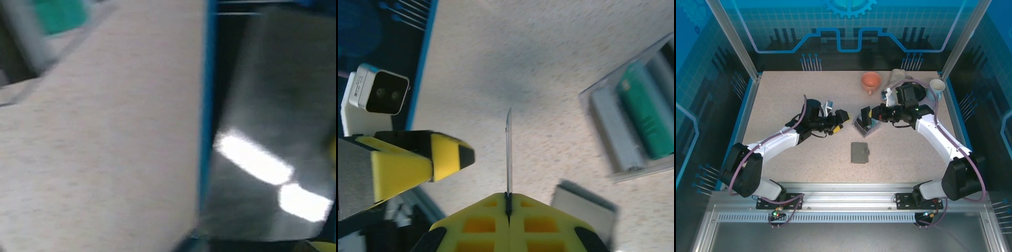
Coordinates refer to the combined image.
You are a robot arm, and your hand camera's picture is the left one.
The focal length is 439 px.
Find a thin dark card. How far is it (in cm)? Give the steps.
Position in the image: (288, 102)
Edge pixels: (259, 240), (325, 16)
Apparent span = √((325 − 259)² + (240 − 16)²) = 234 px
Physical span ≈ 8.2 cm
Depth = focal length × physical span ÷ apparent span = 439 × 8.2 ÷ 234 = 15.4 cm
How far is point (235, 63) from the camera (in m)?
0.705
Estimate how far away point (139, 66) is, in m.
0.468
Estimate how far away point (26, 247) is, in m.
0.324
